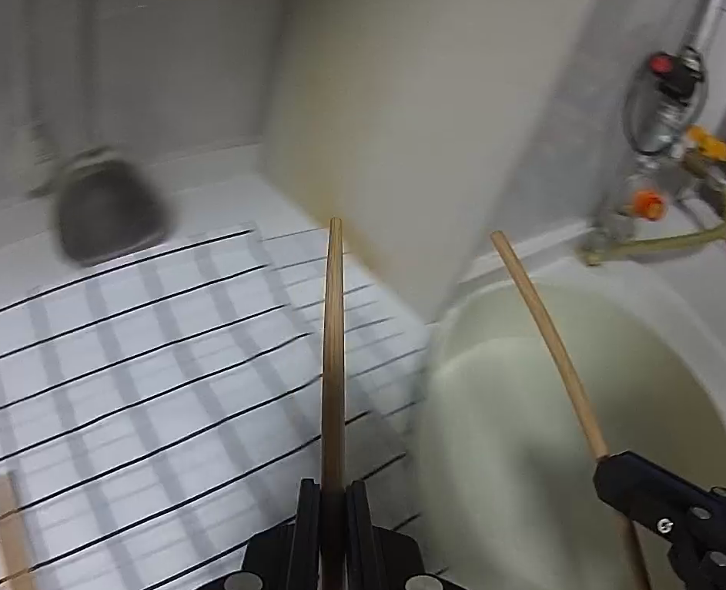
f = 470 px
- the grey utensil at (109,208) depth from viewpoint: 13.1 inches.
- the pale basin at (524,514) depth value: 10.6 inches.
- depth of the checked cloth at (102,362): 11.6 inches.
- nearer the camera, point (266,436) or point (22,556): Point (22,556).
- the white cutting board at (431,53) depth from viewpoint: 12.5 inches.
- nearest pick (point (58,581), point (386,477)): Point (58,581).
